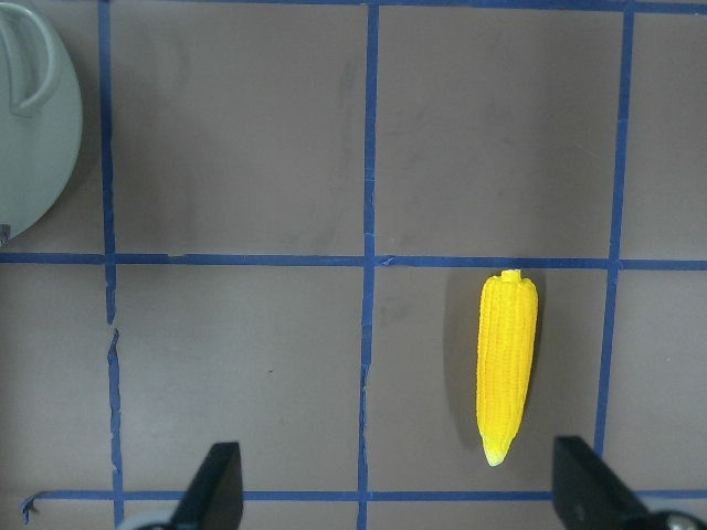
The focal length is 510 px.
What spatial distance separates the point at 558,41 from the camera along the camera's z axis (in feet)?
1.532

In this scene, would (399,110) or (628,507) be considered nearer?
(628,507)

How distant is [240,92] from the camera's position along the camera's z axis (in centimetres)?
46.6

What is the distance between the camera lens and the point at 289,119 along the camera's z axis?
47.0 cm

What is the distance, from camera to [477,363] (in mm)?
481

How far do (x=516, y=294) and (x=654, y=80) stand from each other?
0.787 ft

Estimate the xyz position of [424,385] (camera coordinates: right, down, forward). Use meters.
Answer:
(0.069, 0.117, 0.504)

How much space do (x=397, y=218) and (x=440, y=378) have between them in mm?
163

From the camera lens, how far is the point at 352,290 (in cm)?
49.0

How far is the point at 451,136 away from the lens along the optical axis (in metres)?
0.475

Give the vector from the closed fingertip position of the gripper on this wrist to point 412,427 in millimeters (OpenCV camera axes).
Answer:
(45, 102, 348)

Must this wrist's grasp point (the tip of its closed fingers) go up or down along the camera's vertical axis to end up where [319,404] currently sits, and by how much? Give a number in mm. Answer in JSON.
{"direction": "down", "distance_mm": 78}

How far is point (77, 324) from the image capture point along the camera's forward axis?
0.489 metres

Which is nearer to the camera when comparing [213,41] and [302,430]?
[213,41]

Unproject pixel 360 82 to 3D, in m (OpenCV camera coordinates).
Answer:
(0.005, -0.168, 0.468)

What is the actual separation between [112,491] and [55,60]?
1.315 ft

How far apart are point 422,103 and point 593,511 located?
1.337 ft

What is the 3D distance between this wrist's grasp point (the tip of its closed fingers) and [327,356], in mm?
340

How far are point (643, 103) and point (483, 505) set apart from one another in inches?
16.54

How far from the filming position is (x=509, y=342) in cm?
45.6

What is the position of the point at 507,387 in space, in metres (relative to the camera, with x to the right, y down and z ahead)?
(0.138, 0.108, 0.462)

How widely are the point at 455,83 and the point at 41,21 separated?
32.8cm

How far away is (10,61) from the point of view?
1.115 ft

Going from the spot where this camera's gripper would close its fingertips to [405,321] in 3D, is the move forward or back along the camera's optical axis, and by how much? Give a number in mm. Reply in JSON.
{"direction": "forward", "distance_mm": 335}

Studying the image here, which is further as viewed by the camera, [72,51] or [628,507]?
[72,51]
